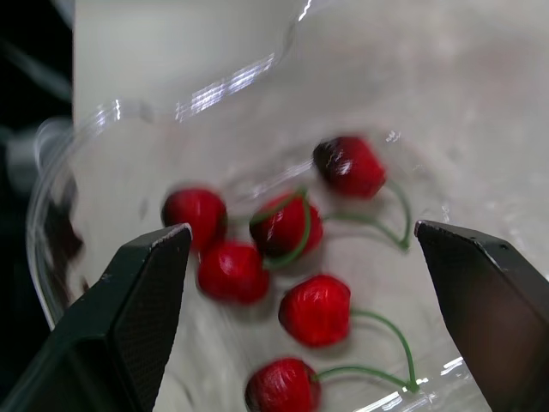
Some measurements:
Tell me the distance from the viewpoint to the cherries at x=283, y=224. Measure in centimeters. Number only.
14.1
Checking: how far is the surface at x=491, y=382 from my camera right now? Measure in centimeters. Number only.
6.8
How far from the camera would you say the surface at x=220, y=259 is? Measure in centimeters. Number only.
14.1
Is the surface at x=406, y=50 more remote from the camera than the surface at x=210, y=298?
yep
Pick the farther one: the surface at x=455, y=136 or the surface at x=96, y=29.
surface at x=96, y=29
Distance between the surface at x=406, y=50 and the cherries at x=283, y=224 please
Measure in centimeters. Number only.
11.3
